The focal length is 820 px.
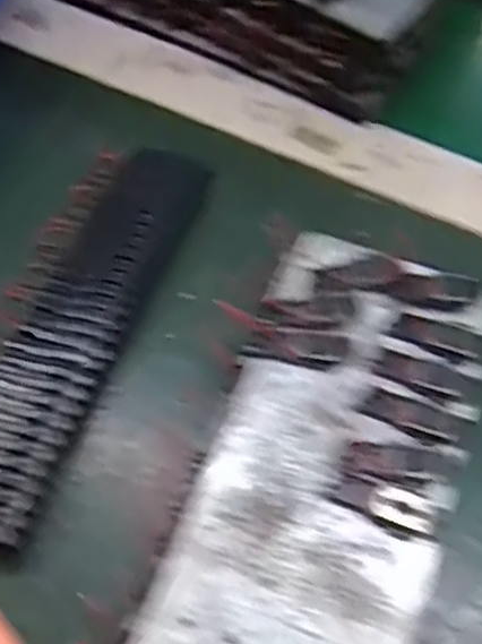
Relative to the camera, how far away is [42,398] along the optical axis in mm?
303

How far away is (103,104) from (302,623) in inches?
10.63

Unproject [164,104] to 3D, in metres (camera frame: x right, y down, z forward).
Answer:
(-0.038, -0.107, 0.407)

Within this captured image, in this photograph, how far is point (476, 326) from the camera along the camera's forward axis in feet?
1.004

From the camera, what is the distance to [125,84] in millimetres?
409

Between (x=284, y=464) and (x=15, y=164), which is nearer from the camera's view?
(x=284, y=464)

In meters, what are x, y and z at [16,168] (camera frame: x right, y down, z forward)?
(-0.106, -0.073, 0.389)

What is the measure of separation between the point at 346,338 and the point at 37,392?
117mm

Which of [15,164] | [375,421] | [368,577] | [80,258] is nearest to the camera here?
[368,577]

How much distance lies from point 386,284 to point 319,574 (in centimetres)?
11.5

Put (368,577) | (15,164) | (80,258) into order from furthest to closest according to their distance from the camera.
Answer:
1. (15,164)
2. (80,258)
3. (368,577)

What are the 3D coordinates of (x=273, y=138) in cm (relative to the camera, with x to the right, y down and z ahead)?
(1.5, -8.7, 39.1)

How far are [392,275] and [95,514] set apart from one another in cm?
14.6

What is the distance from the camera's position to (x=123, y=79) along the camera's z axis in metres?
0.410

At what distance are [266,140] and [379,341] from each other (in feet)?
0.441

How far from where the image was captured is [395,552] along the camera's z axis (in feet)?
0.859

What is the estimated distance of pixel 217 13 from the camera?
0.398 meters

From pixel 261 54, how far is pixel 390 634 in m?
0.277

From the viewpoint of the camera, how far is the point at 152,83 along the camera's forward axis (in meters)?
0.411

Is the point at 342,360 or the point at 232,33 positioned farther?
the point at 232,33

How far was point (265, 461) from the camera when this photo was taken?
0.277 metres

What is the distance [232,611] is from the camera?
25.3cm

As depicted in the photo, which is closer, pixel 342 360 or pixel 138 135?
pixel 342 360
